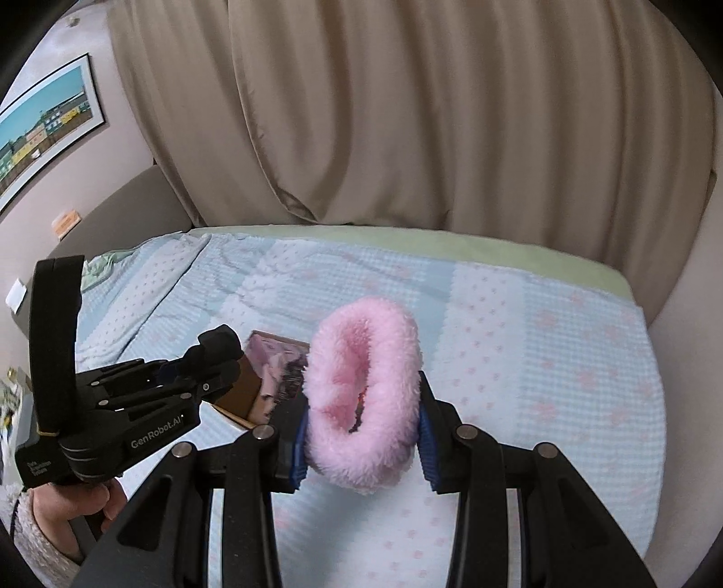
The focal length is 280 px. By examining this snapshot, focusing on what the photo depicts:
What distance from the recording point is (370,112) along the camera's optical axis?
558 mm

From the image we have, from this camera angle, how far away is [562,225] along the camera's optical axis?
572 millimetres

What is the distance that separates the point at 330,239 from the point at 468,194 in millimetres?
406

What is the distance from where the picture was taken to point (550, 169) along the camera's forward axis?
479 millimetres

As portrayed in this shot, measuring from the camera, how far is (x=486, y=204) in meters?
0.64

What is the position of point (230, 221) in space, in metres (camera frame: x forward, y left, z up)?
(1.075, 0.575, 0.382)

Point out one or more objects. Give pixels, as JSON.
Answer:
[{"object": "fluffy pink sock", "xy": [364, 398]}]

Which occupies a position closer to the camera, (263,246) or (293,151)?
(293,151)

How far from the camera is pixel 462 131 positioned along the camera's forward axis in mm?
521

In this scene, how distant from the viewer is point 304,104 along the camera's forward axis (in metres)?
0.57

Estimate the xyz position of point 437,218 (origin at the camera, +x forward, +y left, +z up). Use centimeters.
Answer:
(75.2, -21.9, 26.2)

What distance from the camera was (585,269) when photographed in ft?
1.72

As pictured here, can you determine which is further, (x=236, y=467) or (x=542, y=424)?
(x=542, y=424)

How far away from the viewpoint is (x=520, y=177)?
54.2 centimetres

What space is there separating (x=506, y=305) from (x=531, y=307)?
2.17 inches

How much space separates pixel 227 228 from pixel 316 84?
710 mm

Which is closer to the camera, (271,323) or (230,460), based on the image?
(230,460)

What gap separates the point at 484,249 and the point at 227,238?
0.87 meters
